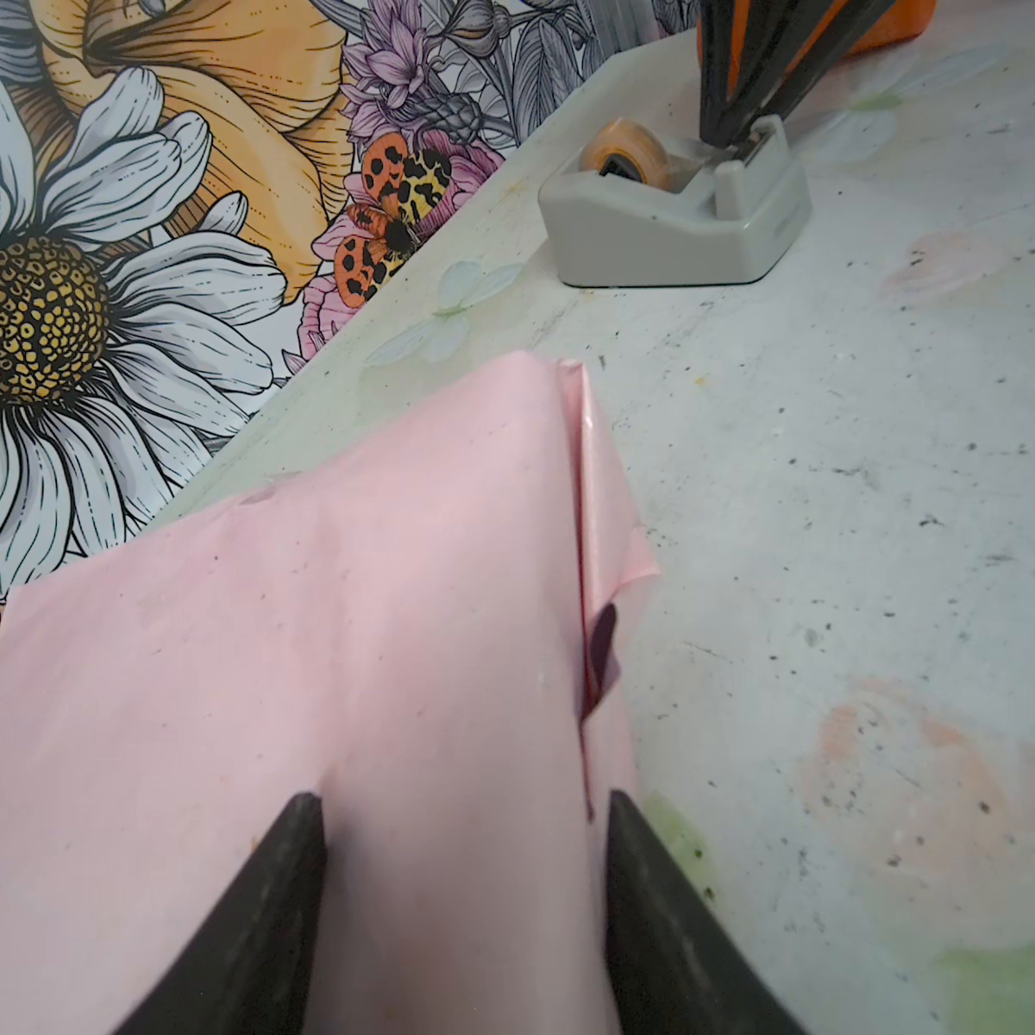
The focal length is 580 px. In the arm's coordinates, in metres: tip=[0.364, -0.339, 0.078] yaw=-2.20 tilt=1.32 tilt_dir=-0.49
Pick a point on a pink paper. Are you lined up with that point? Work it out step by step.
Pink paper: pixel (335, 641)
Going straight down, the gripper lands at: (456, 834)
Gap right in the image: about -0.019 m
Gap up in the image: about 0.032 m
Image right, in the arm's axes = (cos(yaw), sin(yaw)) = (cos(-2.20), sin(-2.20)) = (-0.589, -0.808)
Image up, in the arm's axes = (-sin(yaw), cos(yaw)) = (0.808, -0.589)
Move = gap right * image right + gap up * image up = -0.019 * (-0.589, -0.808) + 0.032 * (0.808, -0.589) = (0.037, -0.003) m
New position = tip + move = (0.364, -0.339) + (0.037, -0.003) = (0.401, -0.342) m
Length of the move = sqrt(0.037^2 + (-0.003)^2) = 0.037 m
Lined up (within 0.02 m)? 0.037 >= 0.02, so no
